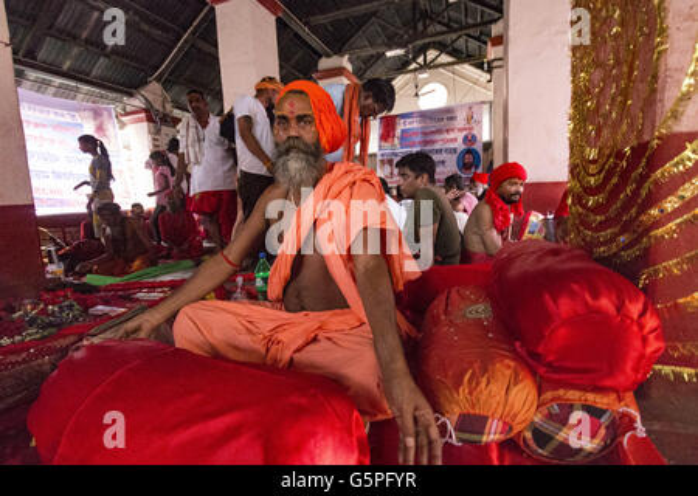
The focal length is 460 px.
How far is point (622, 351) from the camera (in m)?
0.847
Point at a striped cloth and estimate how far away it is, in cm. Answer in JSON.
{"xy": [571, 433], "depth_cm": 87.9}
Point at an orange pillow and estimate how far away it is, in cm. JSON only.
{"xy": [473, 369], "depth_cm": 91.8}
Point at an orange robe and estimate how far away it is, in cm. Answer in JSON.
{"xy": [310, 330], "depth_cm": 114.2}
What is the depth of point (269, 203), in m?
1.364
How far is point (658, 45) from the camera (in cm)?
96.8
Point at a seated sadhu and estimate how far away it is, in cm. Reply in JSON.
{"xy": [314, 279], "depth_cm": 126.6}
